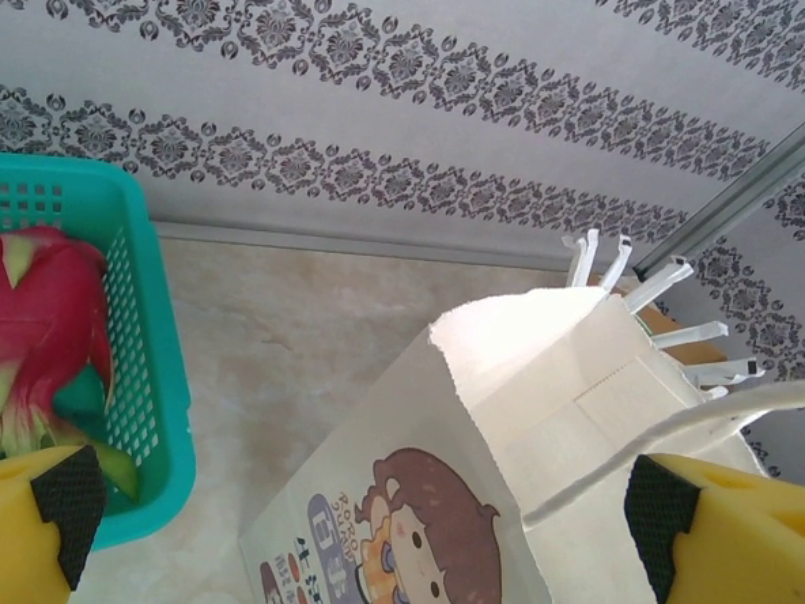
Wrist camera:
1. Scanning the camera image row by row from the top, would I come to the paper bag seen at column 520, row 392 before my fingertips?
yes
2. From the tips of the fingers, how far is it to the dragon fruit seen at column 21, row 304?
approximately 28.6 centimetres
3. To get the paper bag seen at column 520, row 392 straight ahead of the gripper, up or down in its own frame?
down
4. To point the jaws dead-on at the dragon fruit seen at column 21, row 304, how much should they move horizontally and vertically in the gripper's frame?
left: 19.6 centimetres; down: 7.2 centimetres
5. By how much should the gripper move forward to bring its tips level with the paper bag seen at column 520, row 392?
approximately 14.6 centimetres
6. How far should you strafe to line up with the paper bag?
right: 7.7 centimetres
